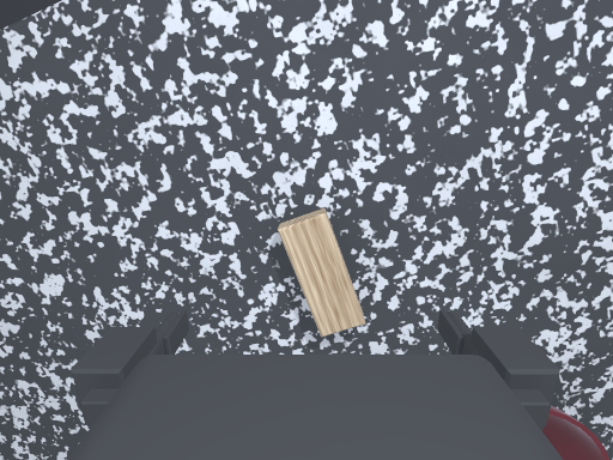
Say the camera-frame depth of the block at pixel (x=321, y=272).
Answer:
8.1 in
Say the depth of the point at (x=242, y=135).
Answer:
7.9 in
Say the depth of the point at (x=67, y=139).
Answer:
8.1 in
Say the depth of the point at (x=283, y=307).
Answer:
9.2 in
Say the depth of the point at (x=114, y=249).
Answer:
8.9 in
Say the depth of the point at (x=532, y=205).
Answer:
8.2 in
